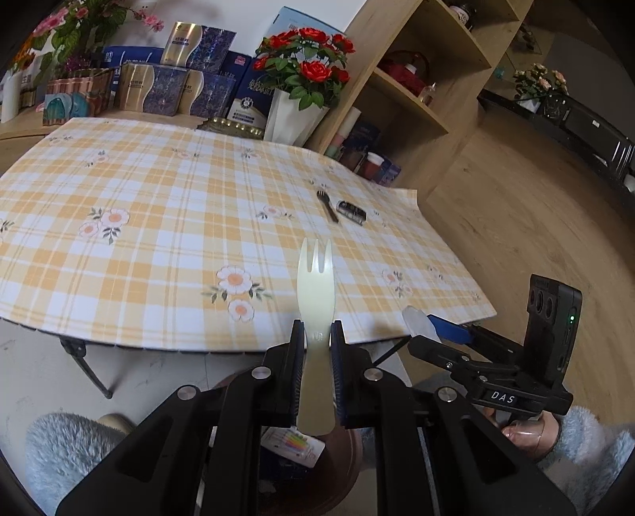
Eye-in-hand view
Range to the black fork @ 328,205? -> Somewhere near 489 mm.
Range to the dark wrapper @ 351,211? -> Somewhere near 488 mm.
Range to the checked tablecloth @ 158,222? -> Somewhere near 249 mm.
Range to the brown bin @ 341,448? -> Somewhere near 332 mm.
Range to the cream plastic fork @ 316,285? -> Somewhere near 128 mm.
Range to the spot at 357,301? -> Somewhere near 322 mm.
